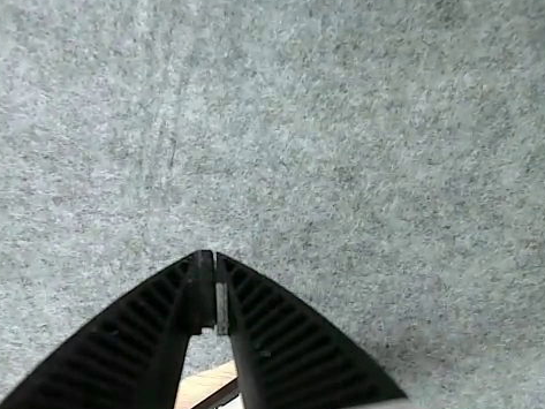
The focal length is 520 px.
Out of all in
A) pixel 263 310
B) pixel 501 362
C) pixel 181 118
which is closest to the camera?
pixel 263 310

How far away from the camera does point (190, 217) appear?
0.723ft

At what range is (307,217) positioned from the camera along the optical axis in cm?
22.5

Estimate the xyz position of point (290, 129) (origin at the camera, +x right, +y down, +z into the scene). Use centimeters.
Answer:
(0.7, -2.9, 20.3)

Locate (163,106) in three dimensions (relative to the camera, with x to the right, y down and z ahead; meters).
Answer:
(-0.041, -0.037, 0.193)

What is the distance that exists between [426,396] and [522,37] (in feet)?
0.623

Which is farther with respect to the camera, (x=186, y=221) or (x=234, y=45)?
(x=186, y=221)

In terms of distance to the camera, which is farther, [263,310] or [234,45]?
[234,45]

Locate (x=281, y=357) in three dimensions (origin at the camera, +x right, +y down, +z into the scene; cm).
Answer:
(0.2, 2.7, 9.4)

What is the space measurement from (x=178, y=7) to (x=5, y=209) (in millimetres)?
112

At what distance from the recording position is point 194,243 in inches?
8.96

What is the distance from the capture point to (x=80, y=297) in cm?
23.9

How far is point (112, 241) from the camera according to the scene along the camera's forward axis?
0.224 metres

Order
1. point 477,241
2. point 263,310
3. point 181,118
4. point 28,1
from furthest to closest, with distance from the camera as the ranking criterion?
point 477,241
point 181,118
point 28,1
point 263,310

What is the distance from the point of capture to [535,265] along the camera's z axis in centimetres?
24.8

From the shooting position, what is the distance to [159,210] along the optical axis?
8.56 inches

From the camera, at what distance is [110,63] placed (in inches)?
7.21

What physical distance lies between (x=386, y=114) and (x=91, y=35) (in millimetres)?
113

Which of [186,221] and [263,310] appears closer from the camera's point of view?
[263,310]

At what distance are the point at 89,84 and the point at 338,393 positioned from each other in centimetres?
14.7

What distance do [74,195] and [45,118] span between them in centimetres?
3.5

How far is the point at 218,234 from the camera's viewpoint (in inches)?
8.90
